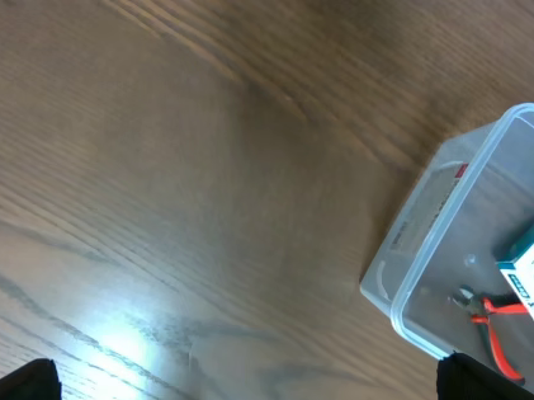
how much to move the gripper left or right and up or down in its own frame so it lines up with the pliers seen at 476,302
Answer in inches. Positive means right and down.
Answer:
7.9, 6.3
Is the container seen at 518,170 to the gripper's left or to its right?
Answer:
right
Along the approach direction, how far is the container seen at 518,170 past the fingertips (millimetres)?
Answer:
296
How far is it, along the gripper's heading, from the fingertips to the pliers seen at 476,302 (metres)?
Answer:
0.246
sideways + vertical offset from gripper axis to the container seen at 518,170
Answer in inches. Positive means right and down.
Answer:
9.4, 1.8
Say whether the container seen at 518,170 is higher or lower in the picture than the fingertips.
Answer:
higher
